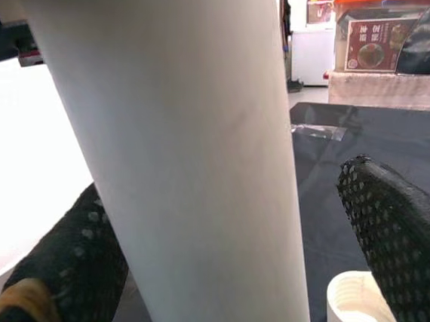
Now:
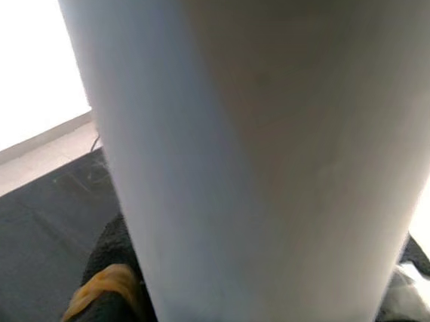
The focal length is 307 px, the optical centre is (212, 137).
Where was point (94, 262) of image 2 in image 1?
on the gripper
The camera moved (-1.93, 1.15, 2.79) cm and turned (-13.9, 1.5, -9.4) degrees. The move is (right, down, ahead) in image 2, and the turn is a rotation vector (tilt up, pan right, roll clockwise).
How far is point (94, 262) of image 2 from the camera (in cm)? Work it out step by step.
In image 1: it moves with the camera, so can't triangulate
Estimated depth ≈ 6.9 cm
